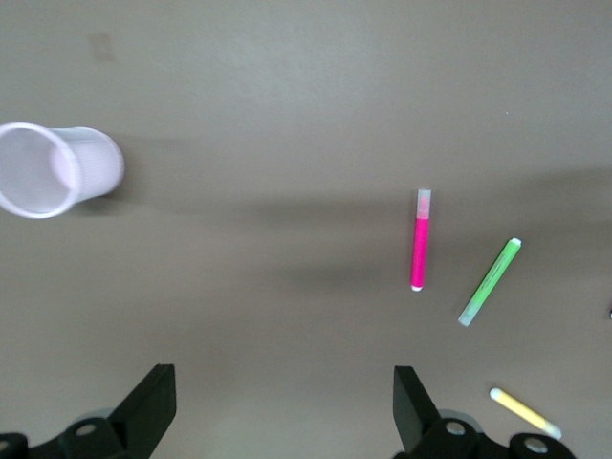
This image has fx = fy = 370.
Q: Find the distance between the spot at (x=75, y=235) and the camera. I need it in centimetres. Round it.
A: 46 centimeters
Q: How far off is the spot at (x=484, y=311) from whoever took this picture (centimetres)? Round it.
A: 50 centimeters
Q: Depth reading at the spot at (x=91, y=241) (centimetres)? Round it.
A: 47 centimeters
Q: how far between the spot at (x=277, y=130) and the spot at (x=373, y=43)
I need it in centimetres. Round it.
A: 14 centimeters
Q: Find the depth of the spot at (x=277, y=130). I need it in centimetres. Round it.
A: 43 centimeters
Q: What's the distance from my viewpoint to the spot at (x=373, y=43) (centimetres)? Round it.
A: 41 centimeters
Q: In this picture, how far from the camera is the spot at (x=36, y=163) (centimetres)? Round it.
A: 41 centimeters
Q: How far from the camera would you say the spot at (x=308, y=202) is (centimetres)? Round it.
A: 45 centimeters
